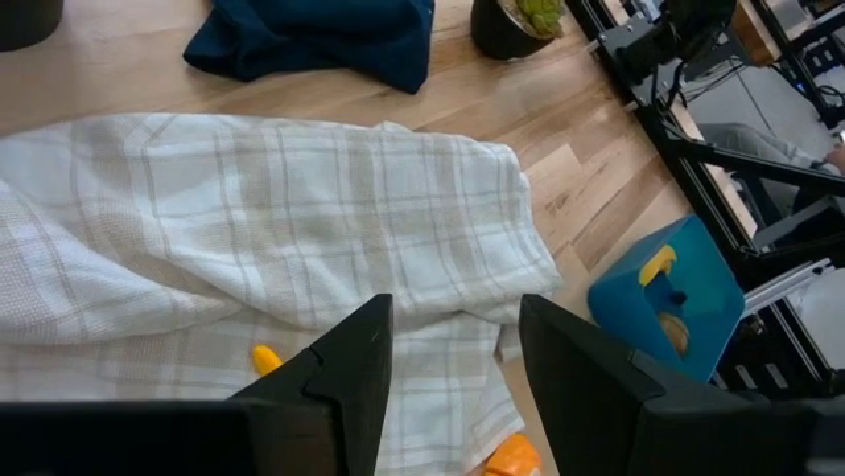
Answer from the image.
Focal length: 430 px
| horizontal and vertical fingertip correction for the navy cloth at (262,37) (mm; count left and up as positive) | 125, 88 |
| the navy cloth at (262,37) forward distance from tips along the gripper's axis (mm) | 230 |
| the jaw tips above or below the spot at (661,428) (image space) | above |
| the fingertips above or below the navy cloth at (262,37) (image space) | below |
